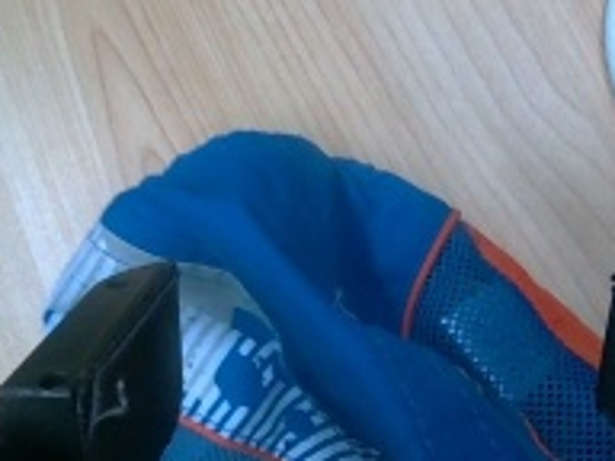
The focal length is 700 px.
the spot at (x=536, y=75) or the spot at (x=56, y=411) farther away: The spot at (x=536, y=75)
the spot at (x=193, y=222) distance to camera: 132 mm
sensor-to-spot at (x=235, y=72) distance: 240 mm
